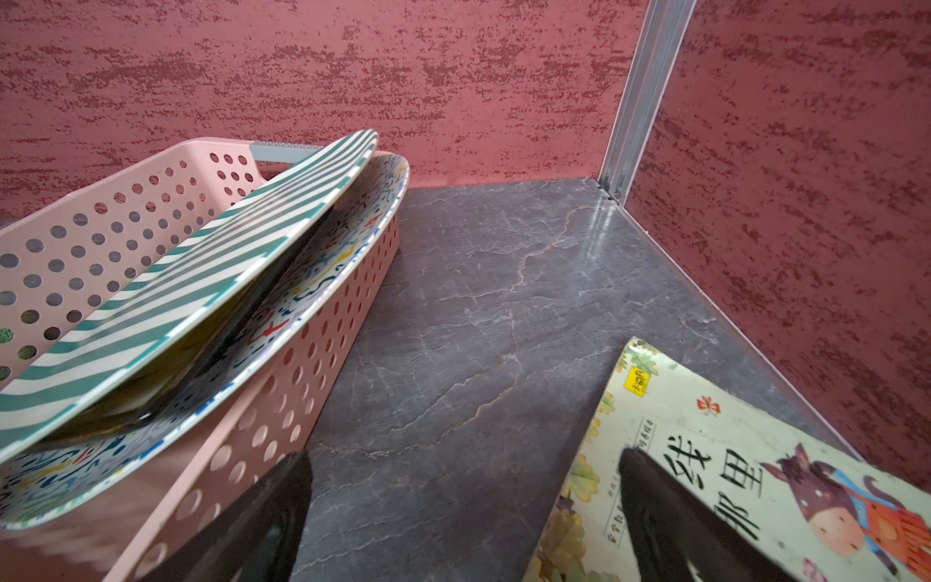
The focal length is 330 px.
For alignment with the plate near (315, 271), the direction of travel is left.
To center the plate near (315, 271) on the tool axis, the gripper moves 3in left and 1in up.
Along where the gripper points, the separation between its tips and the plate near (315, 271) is 3in.
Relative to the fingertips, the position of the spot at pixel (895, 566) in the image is lower.
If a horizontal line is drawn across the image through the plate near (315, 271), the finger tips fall below it.
